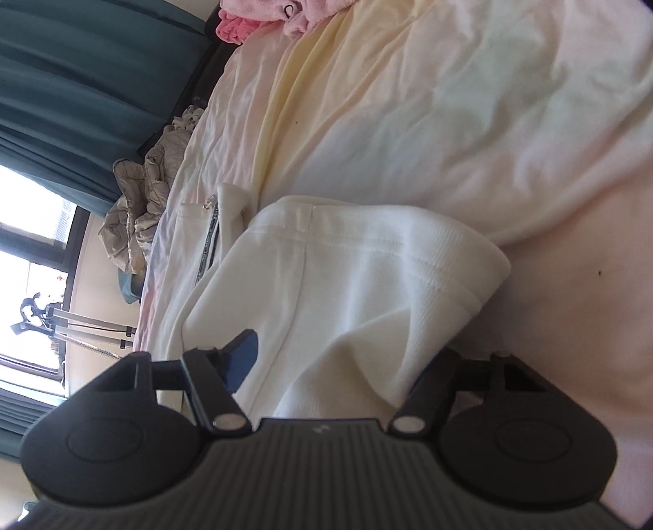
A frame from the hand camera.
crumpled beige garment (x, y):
column 143, row 183
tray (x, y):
Can't see any tray
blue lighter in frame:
Nope
